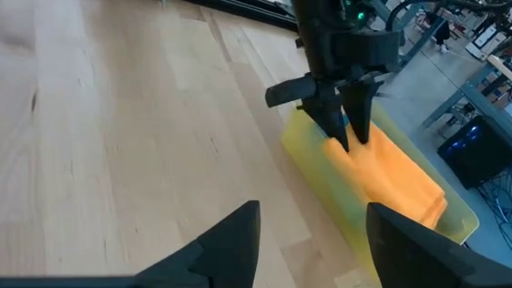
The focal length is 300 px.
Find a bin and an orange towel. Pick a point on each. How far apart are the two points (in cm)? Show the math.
Bin: pixel (314, 173), depth ≈ 38.2 cm
Orange towel: pixel (387, 178), depth ≈ 35.6 cm
Gap across the image ≈ 8.6 cm
Depth gap = 38.2 - 35.6 = 2.6 cm
Straight-line distance = √(gap across the image² + depth gap²) = √(8.6² + 2.6²) = 9.0 cm
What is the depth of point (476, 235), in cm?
231.9
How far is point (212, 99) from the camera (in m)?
0.405
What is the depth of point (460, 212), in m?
0.420
